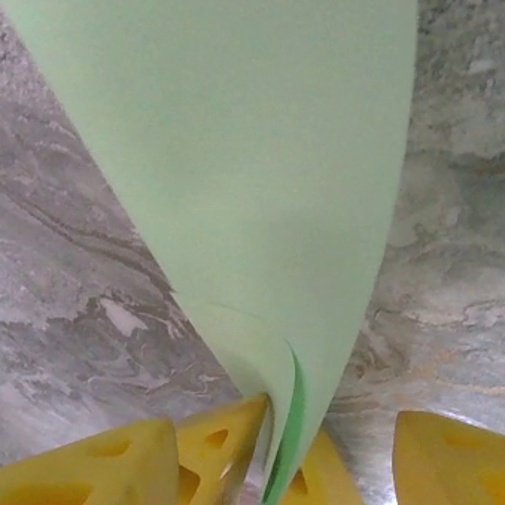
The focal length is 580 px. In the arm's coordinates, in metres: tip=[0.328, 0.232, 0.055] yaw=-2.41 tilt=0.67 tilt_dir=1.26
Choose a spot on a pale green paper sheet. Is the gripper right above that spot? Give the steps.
Pale green paper sheet: at (213, 17)
Spot straight below the gripper: (396, 284)
Offset right in the picture ~ -0.039 m
Offset up in the picture ~ 0.048 m
Picture right, in the arm's axes = (cos(yaw), sin(yaw)) = (cos(-2.41), sin(-2.41)) = (-0.744, -0.668)
Picture up, in the arm's axes = (-sin(yaw), cos(yaw)) = (0.668, -0.744)
Move = offset right * picture right + offset up * picture up = -0.039 * (-0.744, -0.668) + 0.048 * (0.668, -0.744) = (0.061, -0.010) m
New position = tip + move = (0.328, 0.232) + (0.061, -0.010) = (0.389, 0.222) m
Distance to move = sqrt(0.061**2 + (-0.010)**2) = 0.062 m
Lined up (within 0.02 m)? 0.062 >= 0.02, so no
